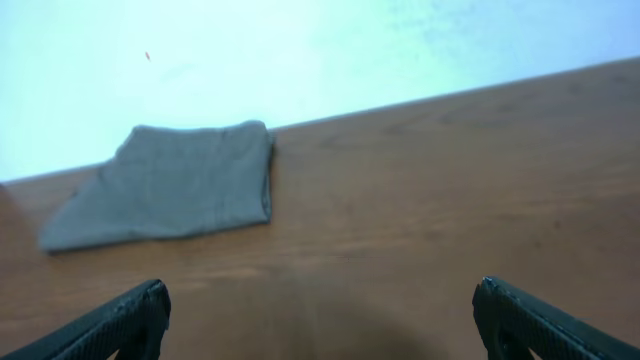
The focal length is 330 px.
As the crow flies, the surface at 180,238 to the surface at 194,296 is 10.1 cm.
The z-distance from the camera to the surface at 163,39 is 51.2 cm.
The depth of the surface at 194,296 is 31.6 cm.
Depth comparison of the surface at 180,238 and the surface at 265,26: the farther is the surface at 265,26.
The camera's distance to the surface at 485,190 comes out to 37.9 cm.
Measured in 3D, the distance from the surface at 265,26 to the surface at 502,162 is 40.9 cm.
